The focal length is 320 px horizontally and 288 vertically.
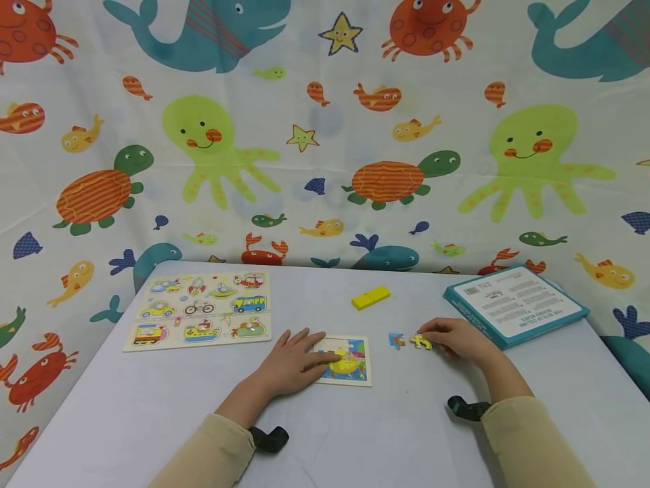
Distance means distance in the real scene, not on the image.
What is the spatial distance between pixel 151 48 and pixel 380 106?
405 millimetres

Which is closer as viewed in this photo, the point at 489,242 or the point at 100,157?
the point at 100,157

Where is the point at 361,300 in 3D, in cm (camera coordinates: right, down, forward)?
(8.2, 14.2, 72.8)

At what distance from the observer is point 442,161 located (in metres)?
0.657

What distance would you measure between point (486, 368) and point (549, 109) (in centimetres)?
49.7

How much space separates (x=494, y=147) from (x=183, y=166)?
625mm

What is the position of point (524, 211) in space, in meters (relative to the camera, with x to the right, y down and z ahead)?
(0.424, -0.076, 0.718)

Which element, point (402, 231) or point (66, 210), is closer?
point (66, 210)

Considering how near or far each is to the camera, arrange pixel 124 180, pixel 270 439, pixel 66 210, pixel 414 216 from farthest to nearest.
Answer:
pixel 414 216
pixel 124 180
pixel 66 210
pixel 270 439

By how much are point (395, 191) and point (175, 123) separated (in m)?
0.481

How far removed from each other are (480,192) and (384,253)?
0.267 m

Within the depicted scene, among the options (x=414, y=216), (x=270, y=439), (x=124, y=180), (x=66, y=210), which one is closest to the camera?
(x=270, y=439)

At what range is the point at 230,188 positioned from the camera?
2.306ft

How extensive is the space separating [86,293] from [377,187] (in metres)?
0.674

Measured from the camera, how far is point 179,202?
0.719 metres

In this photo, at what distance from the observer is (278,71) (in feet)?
1.774

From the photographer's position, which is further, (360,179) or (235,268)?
(235,268)

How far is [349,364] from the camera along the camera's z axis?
60.7 centimetres

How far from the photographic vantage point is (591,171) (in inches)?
25.04

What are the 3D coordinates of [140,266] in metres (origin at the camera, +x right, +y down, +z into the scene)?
(-0.463, 0.062, 0.759)

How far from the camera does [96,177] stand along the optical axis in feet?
1.907

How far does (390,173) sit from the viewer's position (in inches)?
26.78

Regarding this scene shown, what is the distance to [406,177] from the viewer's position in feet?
2.255
